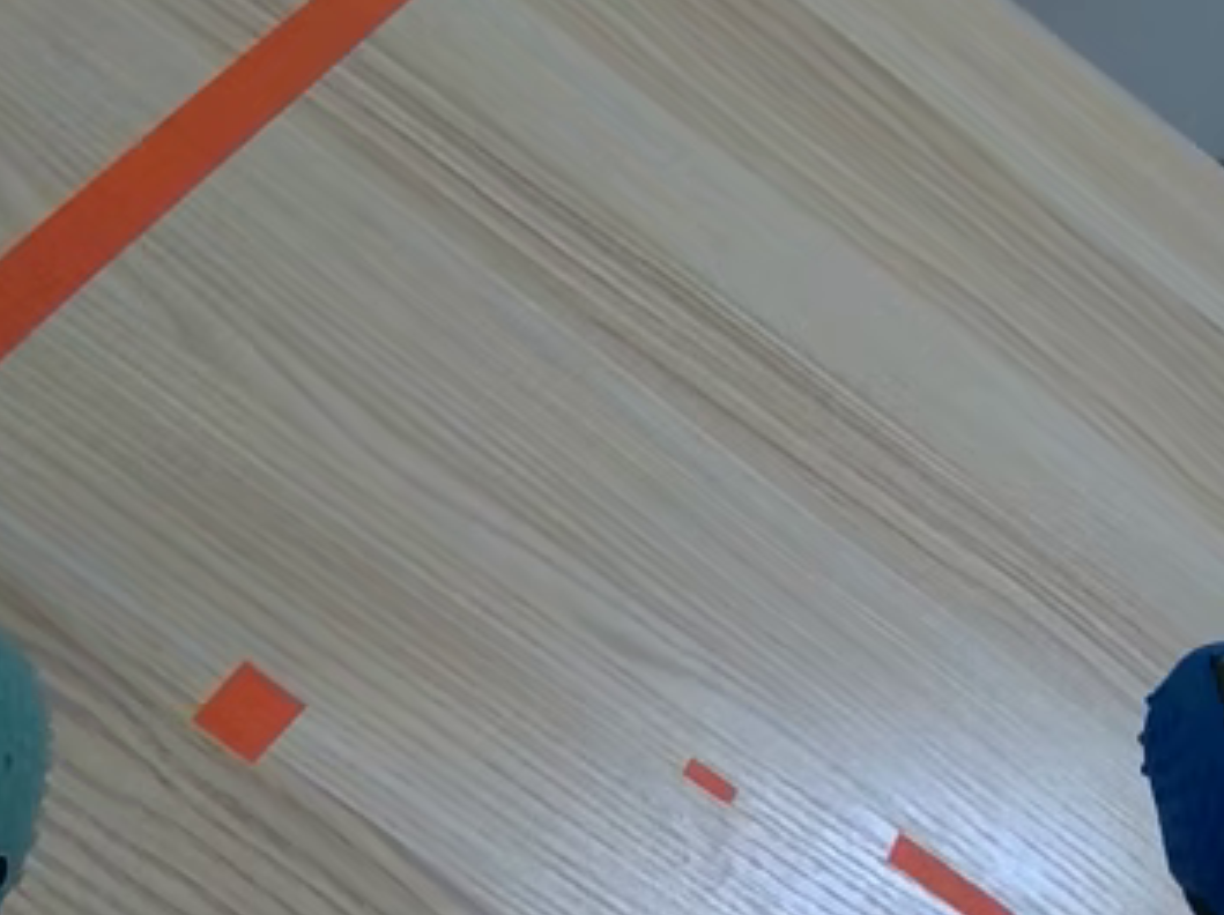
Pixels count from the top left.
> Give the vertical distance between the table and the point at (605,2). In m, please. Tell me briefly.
It's 0.000 m up.
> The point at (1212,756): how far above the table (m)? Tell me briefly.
It's 0.256 m up.
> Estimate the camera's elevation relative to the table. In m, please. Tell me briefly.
It's 0.339 m up.
